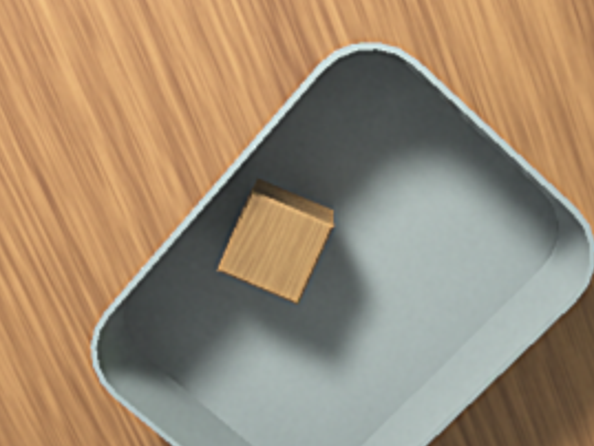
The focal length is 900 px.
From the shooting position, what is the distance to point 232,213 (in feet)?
1.39

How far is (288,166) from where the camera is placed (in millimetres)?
419

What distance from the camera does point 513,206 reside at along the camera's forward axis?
419mm

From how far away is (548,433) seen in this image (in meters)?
0.44

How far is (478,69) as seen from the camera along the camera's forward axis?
0.41 meters

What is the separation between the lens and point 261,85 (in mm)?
415

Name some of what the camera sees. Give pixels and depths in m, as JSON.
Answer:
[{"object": "block", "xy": [277, 241], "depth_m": 0.387}, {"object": "bin", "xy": [374, 305], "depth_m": 0.430}]
